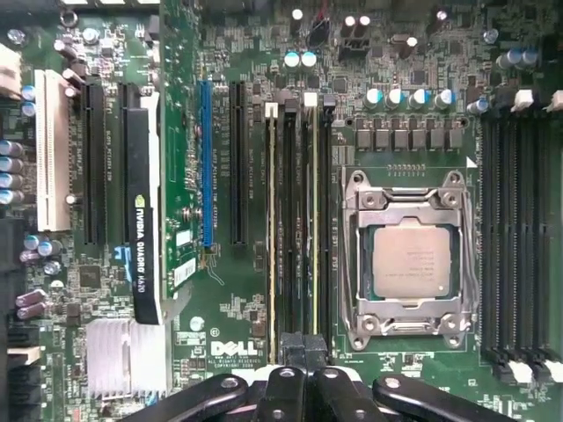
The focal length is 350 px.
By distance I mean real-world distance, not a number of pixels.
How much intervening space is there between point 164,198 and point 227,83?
0.099 m

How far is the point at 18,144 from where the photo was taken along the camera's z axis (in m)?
0.194

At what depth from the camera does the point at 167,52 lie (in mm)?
130

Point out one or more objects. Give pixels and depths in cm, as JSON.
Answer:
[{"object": "motherboard", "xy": [221, 291], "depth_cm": 20.0}]

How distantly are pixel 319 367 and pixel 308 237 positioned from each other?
7.7 centimetres

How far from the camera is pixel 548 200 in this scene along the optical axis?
20.0 cm

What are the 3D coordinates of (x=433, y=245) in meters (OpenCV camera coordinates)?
(0.085, 0.016, 0.194)

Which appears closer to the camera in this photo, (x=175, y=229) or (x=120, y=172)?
(x=175, y=229)

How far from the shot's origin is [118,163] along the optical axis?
19.7 cm

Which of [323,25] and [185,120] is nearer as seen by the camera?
[185,120]

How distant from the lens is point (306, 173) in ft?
0.643

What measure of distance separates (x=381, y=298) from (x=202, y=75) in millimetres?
162

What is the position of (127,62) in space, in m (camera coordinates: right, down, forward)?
(-0.087, -0.088, 0.197)

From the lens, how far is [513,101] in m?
0.185

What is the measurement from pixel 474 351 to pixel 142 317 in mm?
184

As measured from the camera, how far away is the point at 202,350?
20.1 cm

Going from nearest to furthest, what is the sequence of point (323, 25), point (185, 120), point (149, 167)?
point (149, 167) → point (185, 120) → point (323, 25)

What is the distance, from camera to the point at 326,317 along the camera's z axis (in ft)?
0.652
